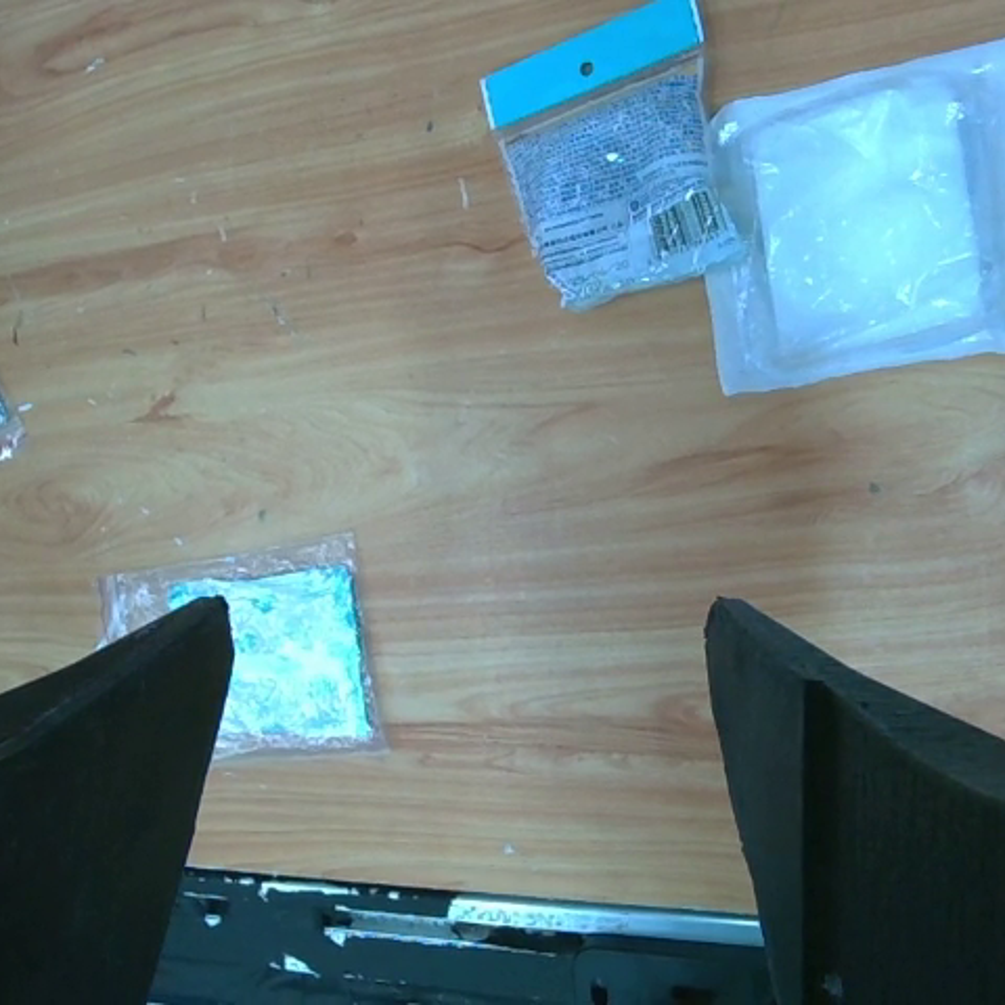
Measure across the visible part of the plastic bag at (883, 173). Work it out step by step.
Physical size ≈ 9.1 cm
Opposite edges: (868, 71), (913, 360)
Size in pixels = √((913 − 868)² + (360 − 71)²) = 292 px
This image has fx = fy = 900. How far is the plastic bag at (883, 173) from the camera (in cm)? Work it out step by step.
Depth = focal length × physical size ÷ size in pixels = 900 × 9.1 ÷ 292 = 28.0 cm
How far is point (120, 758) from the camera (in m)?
0.105
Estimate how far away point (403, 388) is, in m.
0.346
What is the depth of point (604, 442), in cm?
32.4
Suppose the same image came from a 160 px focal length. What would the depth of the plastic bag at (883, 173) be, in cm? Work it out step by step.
Depth = focal length × physical size ÷ size in pixels = 160 × 9.1 ÷ 292 = 5.0 cm
